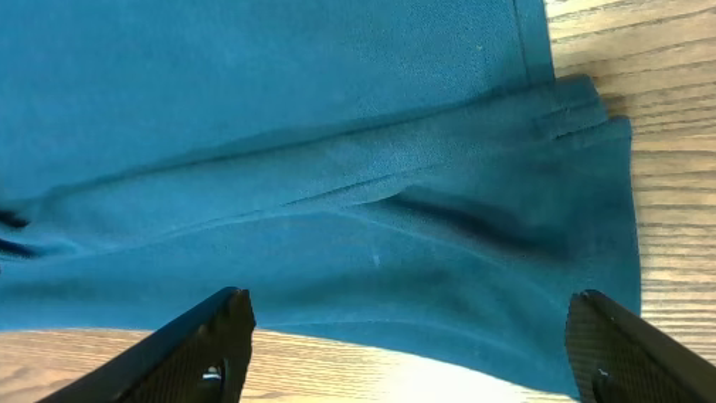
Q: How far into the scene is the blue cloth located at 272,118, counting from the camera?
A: ~10.1 inches
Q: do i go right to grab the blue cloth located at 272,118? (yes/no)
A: no
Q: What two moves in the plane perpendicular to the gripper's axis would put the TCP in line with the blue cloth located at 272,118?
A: left 3.0 inches; down 0.8 inches
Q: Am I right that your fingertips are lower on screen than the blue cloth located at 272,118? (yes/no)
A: yes
